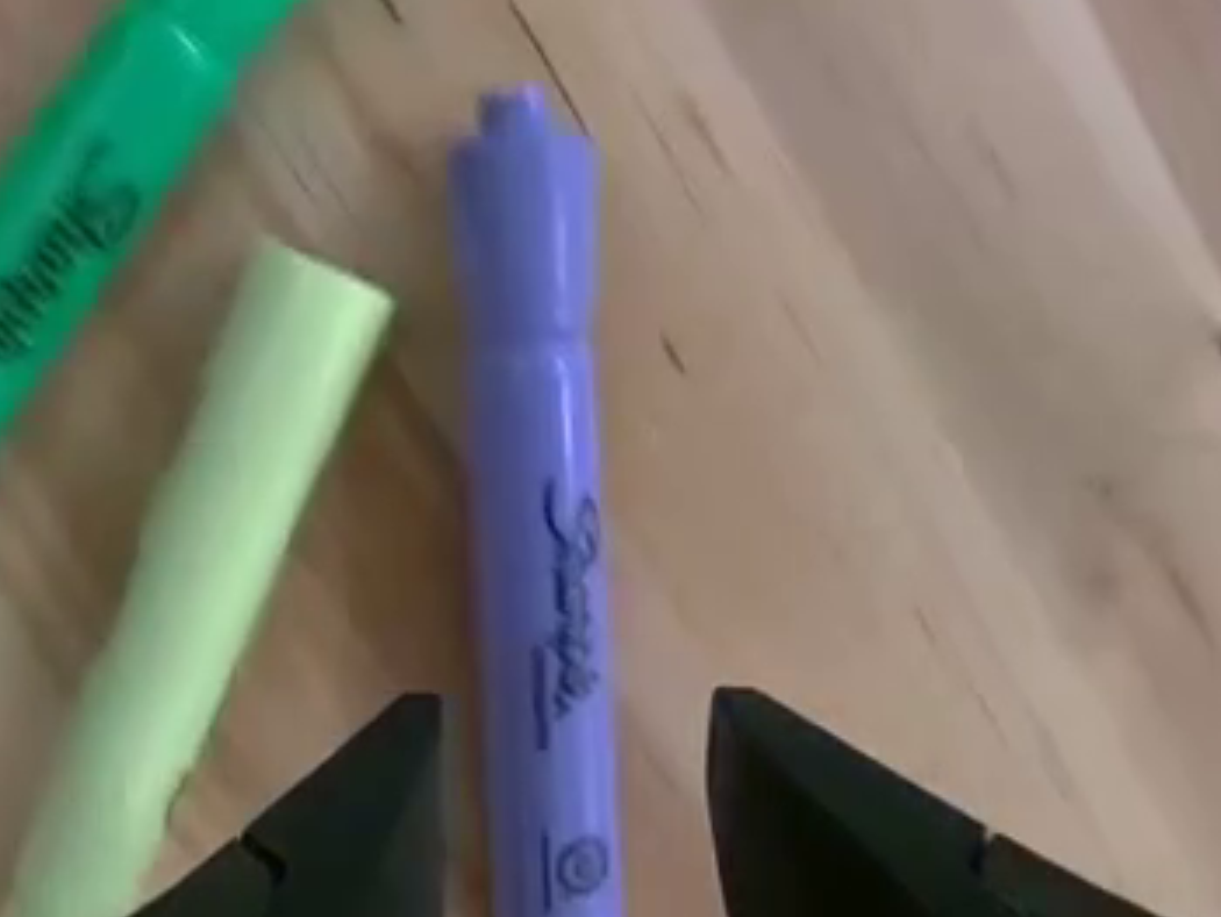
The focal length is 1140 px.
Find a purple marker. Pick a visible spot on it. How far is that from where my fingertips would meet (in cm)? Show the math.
Where the fingertips would meet: pixel (594, 736), depth ≈ 10.9 cm
Purple marker: pixel (538, 521), depth ≈ 14.8 cm
Forward = object depth - fingertip depth = 14.8 - 10.9 = 3.9 cm
Right of the fingertips ≈ -0.3 cm
Down from the fingertips ≈ -2.1 cm
Total distance = sqrt(forward^2 + right^2 + down^2) = sqrt(3.9^2 + (-0.3)^2 + (-2.1)^2) = 4.4 cm
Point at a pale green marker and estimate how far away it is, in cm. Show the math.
Position in the image: (186, 625)
Opposite edges: (123, 604), (238, 654)
Span in pixels = sqrt((238 - 123)^2 + (654 - 604)^2) = 125 px
Physical span ≈ 1.6 cm
Distance from the camera = focal length * physical span / span in pixels = 1140 * 1.6 / 125 = 14.6 cm
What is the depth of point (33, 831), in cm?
15.4
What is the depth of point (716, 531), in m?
0.169
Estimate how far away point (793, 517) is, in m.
0.169
